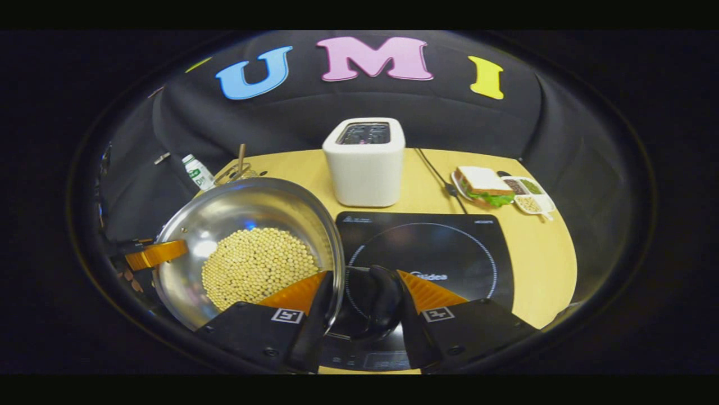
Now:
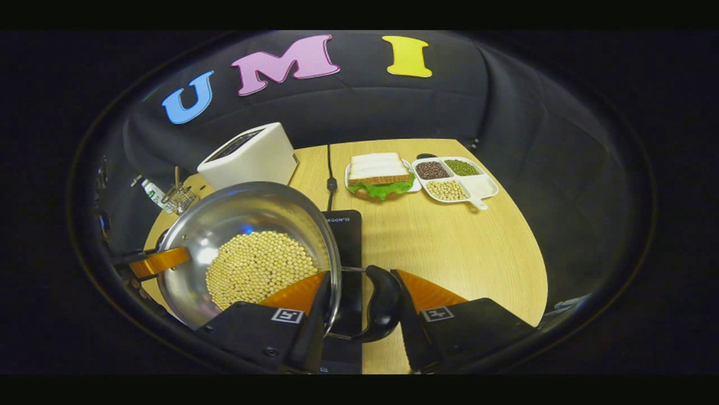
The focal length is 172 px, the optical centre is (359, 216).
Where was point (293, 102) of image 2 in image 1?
[380, 99]
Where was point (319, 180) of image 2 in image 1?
[429, 184]
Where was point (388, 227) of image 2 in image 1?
hidden
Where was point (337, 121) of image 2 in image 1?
[416, 130]
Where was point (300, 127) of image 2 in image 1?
hidden
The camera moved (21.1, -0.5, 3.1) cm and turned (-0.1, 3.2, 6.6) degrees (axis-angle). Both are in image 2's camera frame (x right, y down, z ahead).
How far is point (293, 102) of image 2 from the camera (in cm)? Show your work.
Match in image 1: (380, 99)
Lens distortion: too large to triangulate
Estimated depth ≈ 40.1 cm
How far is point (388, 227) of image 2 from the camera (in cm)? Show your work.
Match in image 1: hidden, so can't triangulate
Estimated depth ≈ 23.6 cm
